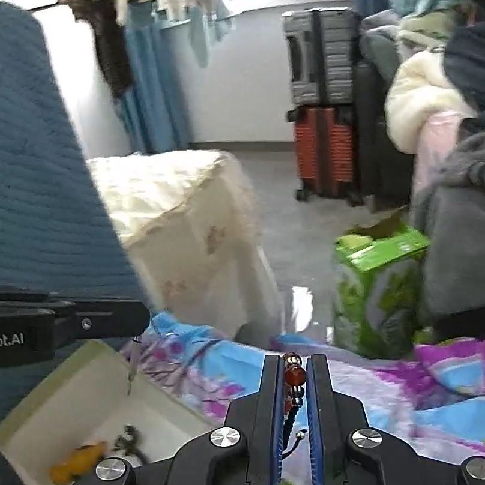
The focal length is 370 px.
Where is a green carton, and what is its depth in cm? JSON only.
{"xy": [377, 283], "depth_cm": 70.8}
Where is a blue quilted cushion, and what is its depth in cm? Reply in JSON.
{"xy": [24, 218], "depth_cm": 31.5}
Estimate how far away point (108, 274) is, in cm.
42.6
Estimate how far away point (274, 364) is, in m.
0.114
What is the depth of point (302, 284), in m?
1.210
